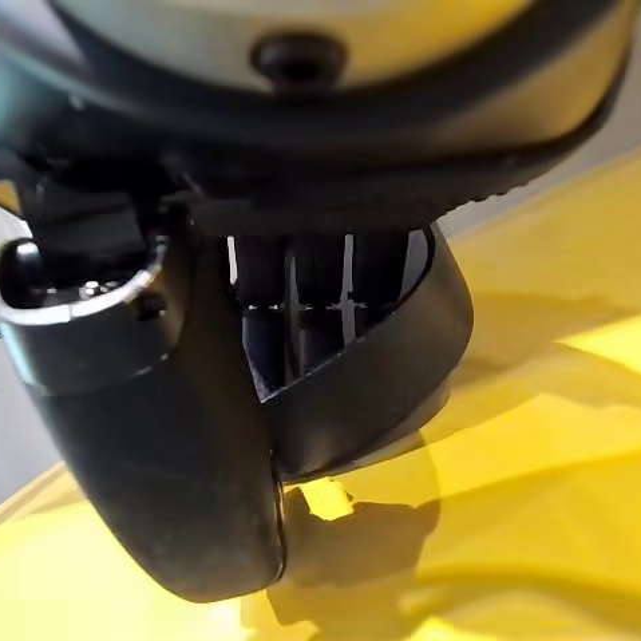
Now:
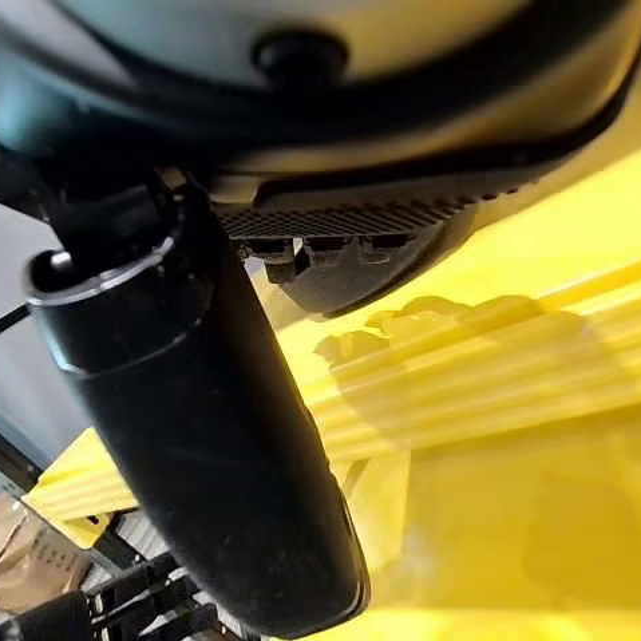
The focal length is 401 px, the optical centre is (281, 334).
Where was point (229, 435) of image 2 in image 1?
on the gripper
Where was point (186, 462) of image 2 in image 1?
on the gripper
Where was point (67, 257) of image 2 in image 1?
on the gripper
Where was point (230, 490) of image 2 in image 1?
on the gripper
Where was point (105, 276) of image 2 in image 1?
moved
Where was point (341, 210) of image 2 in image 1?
on the gripper
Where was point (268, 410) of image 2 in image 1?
on the gripper
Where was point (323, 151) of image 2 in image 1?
on the gripper
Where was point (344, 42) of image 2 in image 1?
on the gripper
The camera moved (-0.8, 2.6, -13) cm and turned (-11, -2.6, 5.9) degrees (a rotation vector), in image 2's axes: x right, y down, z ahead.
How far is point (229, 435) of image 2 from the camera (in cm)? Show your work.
Same point in image 1: it moves with the camera, so can't triangulate
Estimated depth ≈ 6.2 cm
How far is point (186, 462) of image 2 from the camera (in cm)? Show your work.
Same point in image 1: it moves with the camera, so can't triangulate
Estimated depth ≈ 6.3 cm
